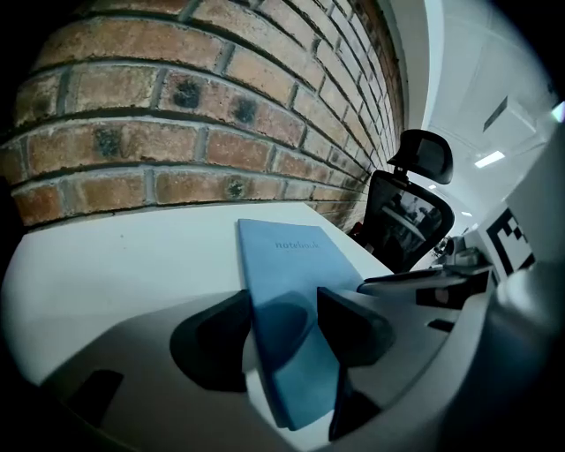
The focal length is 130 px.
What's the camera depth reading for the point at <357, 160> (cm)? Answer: 45.8
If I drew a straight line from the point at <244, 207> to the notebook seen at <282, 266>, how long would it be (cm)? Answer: 14.0
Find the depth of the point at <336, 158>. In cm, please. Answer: 36.2
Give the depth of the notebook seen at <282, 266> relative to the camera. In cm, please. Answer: 12.6
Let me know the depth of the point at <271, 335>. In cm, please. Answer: 8.5
